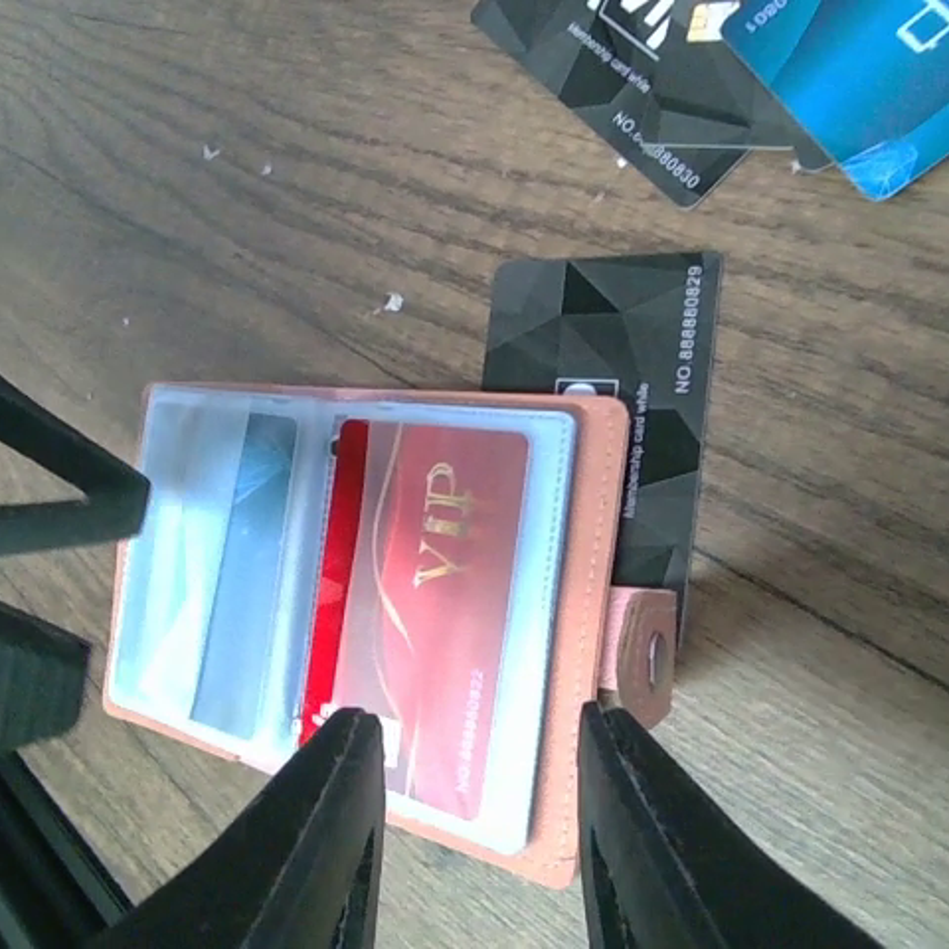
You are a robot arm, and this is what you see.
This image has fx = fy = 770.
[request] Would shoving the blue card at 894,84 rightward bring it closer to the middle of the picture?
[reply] no
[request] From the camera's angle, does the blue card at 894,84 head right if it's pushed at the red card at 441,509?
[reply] no
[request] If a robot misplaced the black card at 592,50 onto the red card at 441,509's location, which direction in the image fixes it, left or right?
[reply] right
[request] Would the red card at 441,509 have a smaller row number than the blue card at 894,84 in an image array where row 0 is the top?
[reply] no
